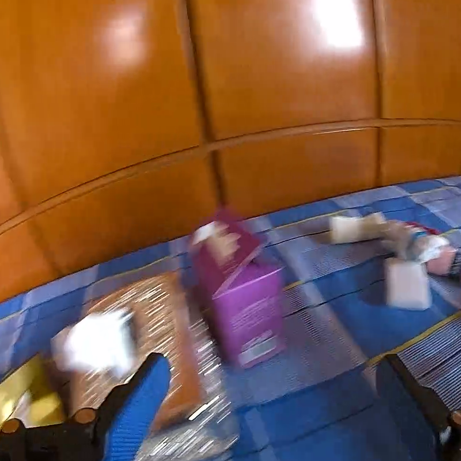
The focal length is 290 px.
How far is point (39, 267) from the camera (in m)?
0.474
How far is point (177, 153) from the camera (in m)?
0.479
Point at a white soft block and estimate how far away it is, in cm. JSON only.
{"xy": [407, 284], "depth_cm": 37.7}
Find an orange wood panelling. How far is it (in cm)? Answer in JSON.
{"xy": [320, 34], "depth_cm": 42.0}
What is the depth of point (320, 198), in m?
0.648
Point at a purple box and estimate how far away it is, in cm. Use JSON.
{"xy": [239, 284], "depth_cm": 24.7}
